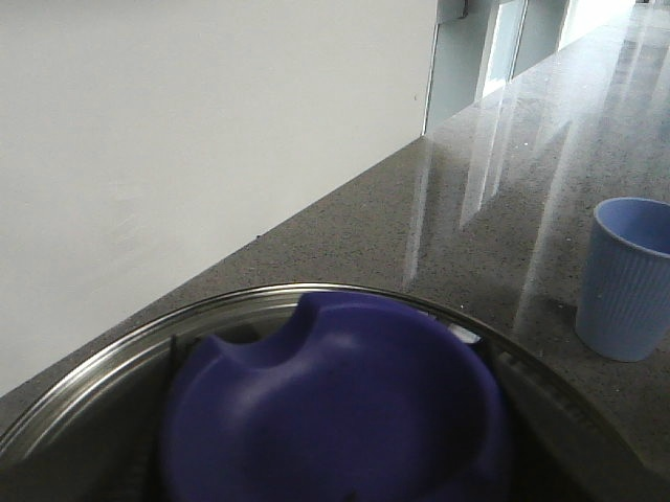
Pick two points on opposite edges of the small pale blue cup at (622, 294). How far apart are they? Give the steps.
Real span ≈ 12.4 cm
Edge pixels: (622, 198), (622, 360)
Span in the image = 360 - 198 = 162 px
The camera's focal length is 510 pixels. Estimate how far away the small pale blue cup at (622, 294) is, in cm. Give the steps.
Distance = focal length × real span / span in the image = 510 × 12.4 / 162 = 39.0 cm
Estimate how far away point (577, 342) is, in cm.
41.5
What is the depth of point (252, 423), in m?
0.100
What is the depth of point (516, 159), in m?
0.716
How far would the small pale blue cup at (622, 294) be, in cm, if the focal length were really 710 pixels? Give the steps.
Distance = focal length × real span / span in the image = 710 × 12.4 / 162 = 54.3 cm
